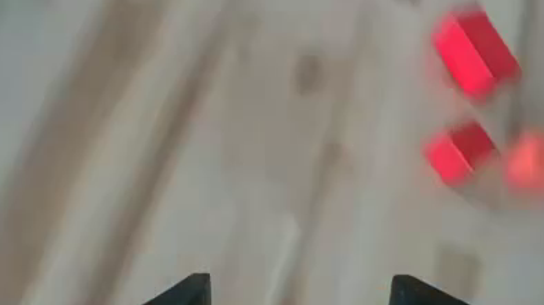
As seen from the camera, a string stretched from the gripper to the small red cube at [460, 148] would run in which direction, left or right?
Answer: right
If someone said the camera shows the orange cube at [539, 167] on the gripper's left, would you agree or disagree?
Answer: disagree
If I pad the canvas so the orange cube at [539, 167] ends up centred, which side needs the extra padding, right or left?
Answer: right
